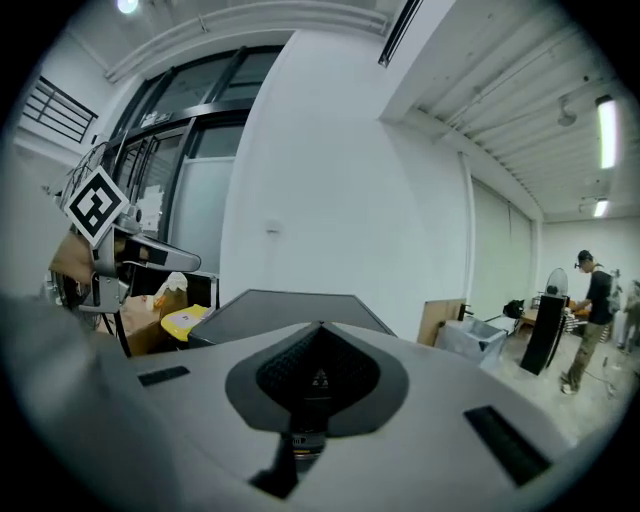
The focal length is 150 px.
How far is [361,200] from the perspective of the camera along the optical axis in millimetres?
1118

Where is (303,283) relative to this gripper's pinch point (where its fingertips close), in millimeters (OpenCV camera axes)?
(-138, 191, 955)

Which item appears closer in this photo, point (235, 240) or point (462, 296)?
point (235, 240)

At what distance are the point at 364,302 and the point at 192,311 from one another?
1.291 metres

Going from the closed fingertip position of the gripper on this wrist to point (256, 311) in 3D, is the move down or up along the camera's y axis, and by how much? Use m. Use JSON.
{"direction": "down", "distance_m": 0.170}

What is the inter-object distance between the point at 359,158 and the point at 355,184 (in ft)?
0.807

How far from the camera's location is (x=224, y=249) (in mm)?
966

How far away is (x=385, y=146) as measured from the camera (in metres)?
1.153

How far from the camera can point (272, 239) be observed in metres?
1.036

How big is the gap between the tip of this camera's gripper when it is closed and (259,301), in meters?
0.576

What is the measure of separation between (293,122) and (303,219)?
864 mm

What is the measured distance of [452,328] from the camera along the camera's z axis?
1016mm

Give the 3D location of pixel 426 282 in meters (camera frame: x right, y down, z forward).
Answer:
(0.929, 0.300, 1.204)

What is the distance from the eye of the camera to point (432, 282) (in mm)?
1214

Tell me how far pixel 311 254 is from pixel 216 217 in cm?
104.4

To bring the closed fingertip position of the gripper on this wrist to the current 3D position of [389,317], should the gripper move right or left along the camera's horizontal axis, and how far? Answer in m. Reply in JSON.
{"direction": "right", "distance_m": 0.558}

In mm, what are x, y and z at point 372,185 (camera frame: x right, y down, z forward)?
(390, -513, 1131)

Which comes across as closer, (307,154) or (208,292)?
(307,154)

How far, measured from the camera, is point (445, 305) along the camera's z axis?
1206 mm

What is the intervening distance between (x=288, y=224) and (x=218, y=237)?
0.804 metres

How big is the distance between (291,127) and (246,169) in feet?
1.696

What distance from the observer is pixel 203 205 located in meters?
1.266

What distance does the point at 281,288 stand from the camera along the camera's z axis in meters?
1.042

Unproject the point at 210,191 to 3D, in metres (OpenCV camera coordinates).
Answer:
(-1.150, -0.589, 1.274)
